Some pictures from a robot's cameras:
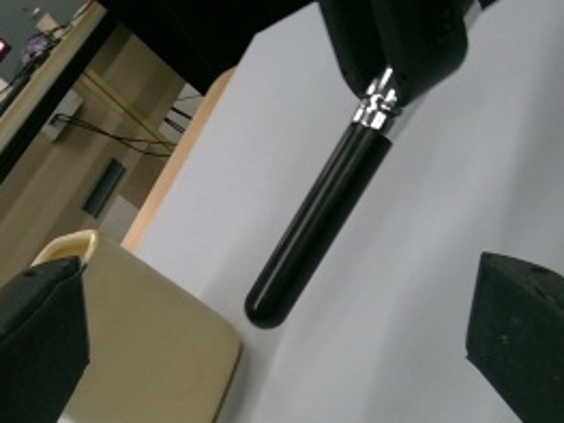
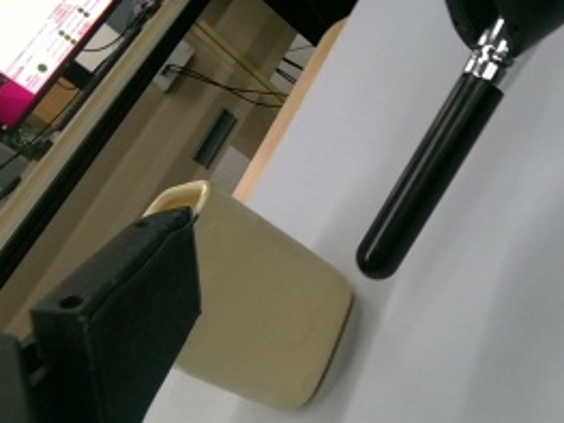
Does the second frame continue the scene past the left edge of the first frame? yes
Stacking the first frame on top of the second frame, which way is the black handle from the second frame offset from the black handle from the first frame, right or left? right
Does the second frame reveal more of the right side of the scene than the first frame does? no
